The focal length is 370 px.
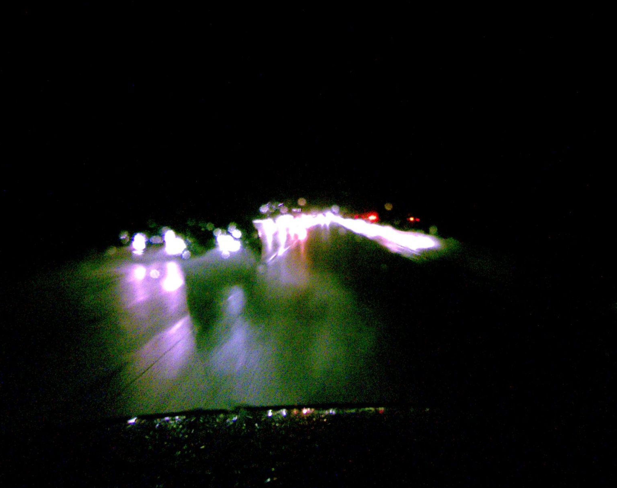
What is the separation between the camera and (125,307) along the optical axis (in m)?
7.47

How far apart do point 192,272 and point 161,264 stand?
5085 millimetres

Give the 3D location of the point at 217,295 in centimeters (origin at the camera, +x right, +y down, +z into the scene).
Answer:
(-200, 112, 831)

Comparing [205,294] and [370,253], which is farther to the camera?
[370,253]

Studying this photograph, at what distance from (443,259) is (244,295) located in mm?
4901

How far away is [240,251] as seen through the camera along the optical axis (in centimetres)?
1043

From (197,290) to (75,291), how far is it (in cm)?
299

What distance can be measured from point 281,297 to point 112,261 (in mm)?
11364

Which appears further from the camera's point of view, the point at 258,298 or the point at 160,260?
the point at 160,260

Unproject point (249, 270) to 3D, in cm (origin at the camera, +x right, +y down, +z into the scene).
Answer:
(-186, 83, 1192)

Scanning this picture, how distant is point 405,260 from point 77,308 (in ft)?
31.0

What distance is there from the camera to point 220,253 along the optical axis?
1017 centimetres

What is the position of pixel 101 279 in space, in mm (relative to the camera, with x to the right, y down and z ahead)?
(-6019, 1018, 11066)

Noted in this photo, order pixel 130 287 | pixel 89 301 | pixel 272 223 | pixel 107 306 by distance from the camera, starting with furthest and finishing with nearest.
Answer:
1. pixel 272 223
2. pixel 130 287
3. pixel 89 301
4. pixel 107 306

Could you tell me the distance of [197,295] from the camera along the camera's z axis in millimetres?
8472

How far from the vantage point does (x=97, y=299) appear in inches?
330

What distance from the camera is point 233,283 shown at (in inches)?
381

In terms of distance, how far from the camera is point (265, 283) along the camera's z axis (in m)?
9.51

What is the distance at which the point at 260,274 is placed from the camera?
10883 mm

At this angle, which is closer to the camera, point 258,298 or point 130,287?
point 258,298

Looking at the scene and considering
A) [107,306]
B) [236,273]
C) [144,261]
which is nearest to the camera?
[107,306]

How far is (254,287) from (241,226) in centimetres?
344

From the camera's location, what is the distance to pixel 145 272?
1226 centimetres
